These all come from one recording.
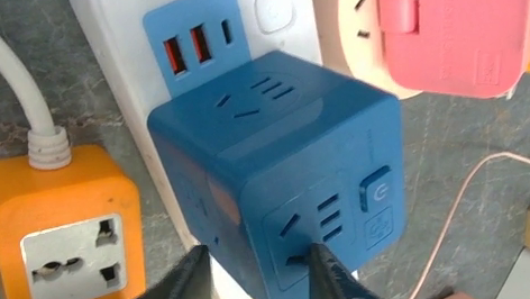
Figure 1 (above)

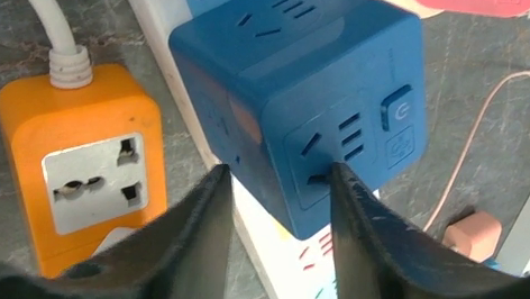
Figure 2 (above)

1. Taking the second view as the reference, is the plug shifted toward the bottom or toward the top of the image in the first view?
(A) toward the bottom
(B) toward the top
A
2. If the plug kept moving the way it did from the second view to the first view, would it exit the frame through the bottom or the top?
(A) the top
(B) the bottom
B
